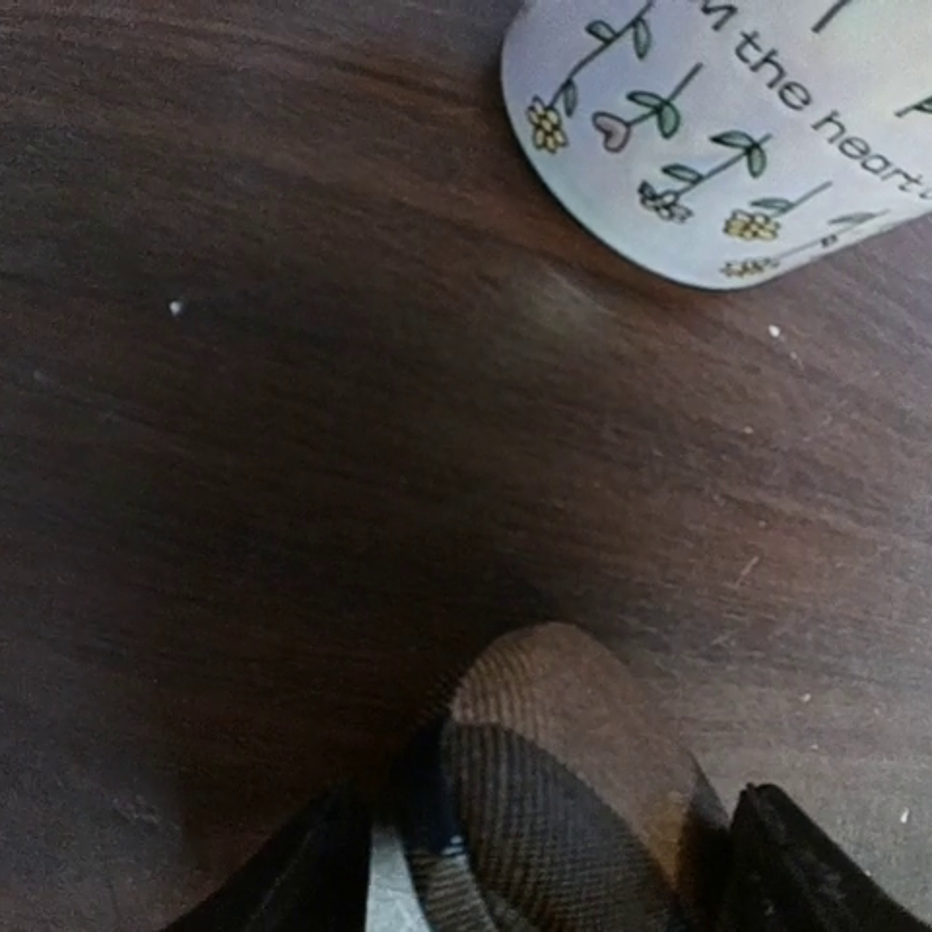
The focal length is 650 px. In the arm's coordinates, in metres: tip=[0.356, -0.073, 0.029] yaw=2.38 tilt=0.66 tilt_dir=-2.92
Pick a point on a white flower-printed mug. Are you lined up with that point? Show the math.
White flower-printed mug: pixel (732, 140)
Spot straight below the gripper: (549, 824)
Offset right in the image ≈ 0.017 m
Offset up in the image ≈ 0.103 m
Image right, in the arm's axes = (cos(yaw), sin(yaw)) = (cos(2.38), sin(2.38)) = (-0.724, 0.690)
Image up, in the arm's axes = (-sin(yaw), cos(yaw)) = (-0.690, -0.724)
Move = offset right × image right + offset up × image up = 0.017 × (-0.724, 0.690) + 0.103 × (-0.690, -0.724) = (-0.083, -0.063) m
Goal = tip + move = (0.356, -0.073) + (-0.083, -0.063) = (0.273, -0.136) m
Distance to move = √((-0.083)² + (-0.063)²) = 0.104 m
Lined up (within 0.02 m)? 0.104 ≥ 0.02, so no
